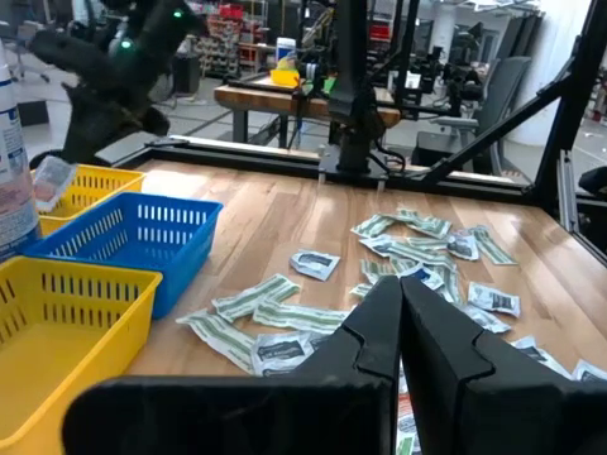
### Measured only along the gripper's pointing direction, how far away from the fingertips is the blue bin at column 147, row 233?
Approx. 32.9 cm.

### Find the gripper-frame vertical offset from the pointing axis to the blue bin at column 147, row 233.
Down: 10.1 cm.

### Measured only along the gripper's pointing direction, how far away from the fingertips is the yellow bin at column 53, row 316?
Approx. 18.1 cm.

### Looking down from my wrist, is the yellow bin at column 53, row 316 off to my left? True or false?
True.

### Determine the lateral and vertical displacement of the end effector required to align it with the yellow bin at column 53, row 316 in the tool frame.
Left: 25.4 cm, down: 11.7 cm.

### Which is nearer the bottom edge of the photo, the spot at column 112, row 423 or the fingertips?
The spot at column 112, row 423.

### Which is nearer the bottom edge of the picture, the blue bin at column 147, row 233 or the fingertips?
The fingertips.

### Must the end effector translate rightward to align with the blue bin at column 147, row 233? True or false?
False.

